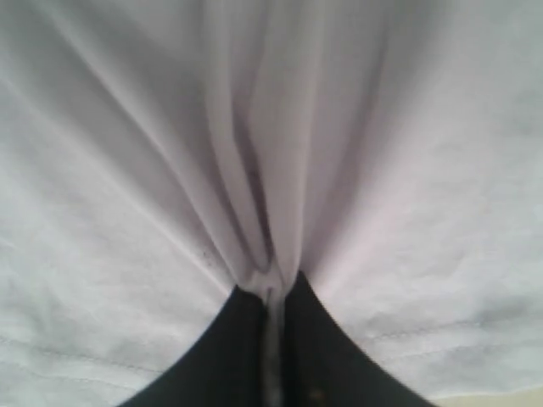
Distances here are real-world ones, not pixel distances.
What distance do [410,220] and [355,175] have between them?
0.086 ft

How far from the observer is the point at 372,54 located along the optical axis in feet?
0.405

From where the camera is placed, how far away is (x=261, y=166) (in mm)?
129

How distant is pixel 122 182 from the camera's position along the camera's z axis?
13.6 centimetres

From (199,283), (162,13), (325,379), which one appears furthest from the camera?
(199,283)

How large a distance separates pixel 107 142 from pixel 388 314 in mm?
113

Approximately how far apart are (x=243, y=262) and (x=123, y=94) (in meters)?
0.064

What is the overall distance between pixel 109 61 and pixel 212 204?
0.175 feet

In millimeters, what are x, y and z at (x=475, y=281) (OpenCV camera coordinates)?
(72, 33, 148)

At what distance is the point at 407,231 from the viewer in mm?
141

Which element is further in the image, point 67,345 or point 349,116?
point 67,345

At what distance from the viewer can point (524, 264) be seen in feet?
0.473

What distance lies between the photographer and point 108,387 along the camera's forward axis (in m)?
0.165

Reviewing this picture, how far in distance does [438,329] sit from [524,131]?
75 mm

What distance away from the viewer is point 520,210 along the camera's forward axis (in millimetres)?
139

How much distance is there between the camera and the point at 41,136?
0.442ft

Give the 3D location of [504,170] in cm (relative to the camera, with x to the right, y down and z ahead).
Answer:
(7.5, -0.5, 13.5)

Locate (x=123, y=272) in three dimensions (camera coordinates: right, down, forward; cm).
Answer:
(-5.2, 3.1, 15.1)

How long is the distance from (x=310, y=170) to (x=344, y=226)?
0.023 m

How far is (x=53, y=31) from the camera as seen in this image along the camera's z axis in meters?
0.123

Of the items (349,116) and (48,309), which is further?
(48,309)

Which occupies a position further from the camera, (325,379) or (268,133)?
(268,133)

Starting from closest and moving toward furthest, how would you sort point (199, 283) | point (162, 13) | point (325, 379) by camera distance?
point (325, 379)
point (162, 13)
point (199, 283)
